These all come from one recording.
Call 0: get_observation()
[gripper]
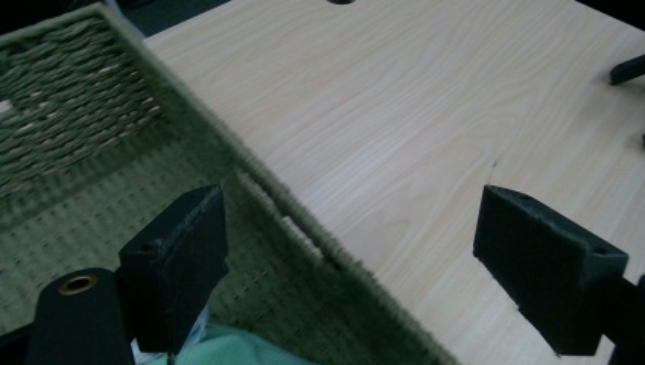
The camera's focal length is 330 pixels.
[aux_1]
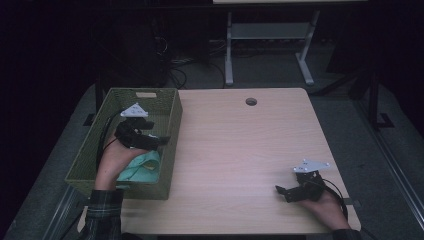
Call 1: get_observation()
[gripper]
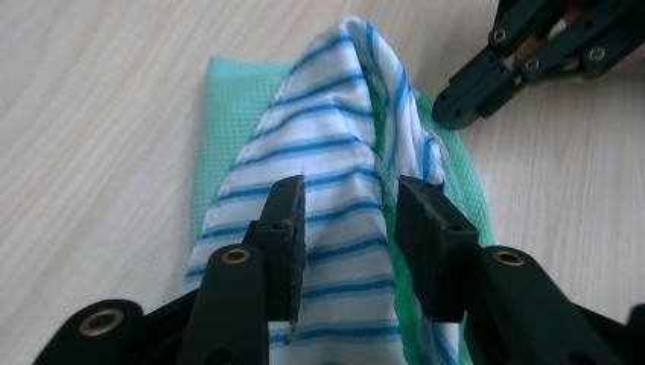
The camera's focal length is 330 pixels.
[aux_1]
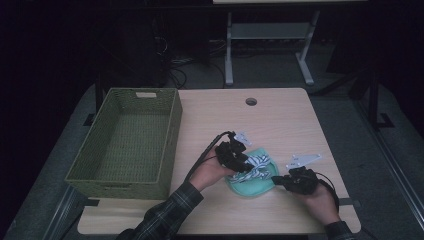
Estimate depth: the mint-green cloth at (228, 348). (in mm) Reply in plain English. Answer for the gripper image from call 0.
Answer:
The range from the camera to the mint-green cloth at (228, 348) is 183 mm.
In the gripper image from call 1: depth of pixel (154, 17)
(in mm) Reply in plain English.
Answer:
The distance between the camera and pixel (154, 17) comes out to 198 mm.
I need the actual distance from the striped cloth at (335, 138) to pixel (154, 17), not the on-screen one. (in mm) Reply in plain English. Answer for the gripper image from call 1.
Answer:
distance from the striped cloth at (335, 138) to pixel (154, 17) is roughly 152 mm
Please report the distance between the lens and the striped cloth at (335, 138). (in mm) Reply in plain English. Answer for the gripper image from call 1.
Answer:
Measured from the camera, the striped cloth at (335, 138) is 128 mm away.
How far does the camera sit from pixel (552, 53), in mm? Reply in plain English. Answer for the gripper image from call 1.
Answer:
The z-distance from the camera to pixel (552, 53) is 143 mm.
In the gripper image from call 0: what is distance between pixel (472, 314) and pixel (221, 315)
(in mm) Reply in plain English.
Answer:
A straight line from pixel (472, 314) to pixel (221, 315) would be 183 mm long.
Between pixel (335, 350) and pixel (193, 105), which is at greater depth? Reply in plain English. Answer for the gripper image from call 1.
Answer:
Between pixel (335, 350) and pixel (193, 105), the greater distance from the camera belongs to pixel (193, 105).
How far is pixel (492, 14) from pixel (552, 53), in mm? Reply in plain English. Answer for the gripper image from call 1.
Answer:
The distance separating pixel (492, 14) and pixel (552, 53) is roughly 118 mm.
